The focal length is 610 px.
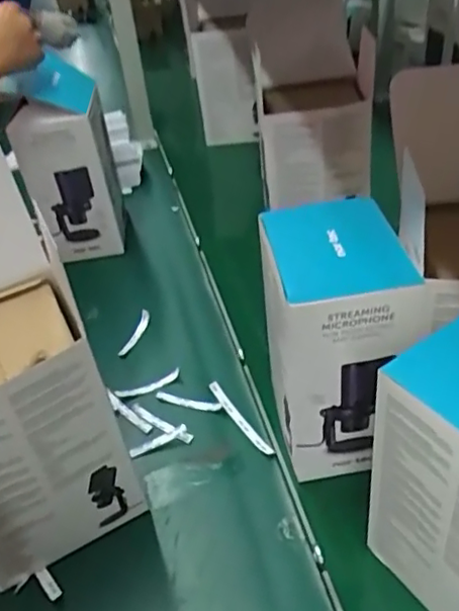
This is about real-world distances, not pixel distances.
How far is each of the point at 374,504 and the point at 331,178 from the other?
0.492m

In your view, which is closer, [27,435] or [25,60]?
[27,435]

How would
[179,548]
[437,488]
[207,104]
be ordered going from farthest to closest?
1. [207,104]
2. [179,548]
3. [437,488]

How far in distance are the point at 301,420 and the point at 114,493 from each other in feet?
0.616

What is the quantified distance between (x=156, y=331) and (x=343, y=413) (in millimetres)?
373

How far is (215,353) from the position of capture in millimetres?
788

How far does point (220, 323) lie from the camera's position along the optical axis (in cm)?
83.9

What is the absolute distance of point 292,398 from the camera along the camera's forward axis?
577 millimetres

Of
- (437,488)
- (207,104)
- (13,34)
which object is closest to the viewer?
(437,488)

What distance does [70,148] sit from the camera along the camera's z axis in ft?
2.815

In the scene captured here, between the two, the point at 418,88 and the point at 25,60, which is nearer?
the point at 418,88

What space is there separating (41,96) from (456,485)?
2.387ft

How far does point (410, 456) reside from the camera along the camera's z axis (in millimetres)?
432

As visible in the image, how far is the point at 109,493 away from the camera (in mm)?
570

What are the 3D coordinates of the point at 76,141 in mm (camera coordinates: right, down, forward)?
(-214, -230, 850)

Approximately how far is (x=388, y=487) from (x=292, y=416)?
0.127 metres

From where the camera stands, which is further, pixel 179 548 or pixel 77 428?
pixel 179 548

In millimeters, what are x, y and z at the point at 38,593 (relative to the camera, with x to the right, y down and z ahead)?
(-170, 257, 554)

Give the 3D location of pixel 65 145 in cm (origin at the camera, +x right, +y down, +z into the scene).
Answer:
(-23.1, -22.6, 85.6)

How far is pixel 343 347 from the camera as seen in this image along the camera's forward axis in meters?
0.522

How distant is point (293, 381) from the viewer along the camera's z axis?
564 millimetres

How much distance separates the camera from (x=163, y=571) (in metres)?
0.573

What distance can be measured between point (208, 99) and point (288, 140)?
1.603ft
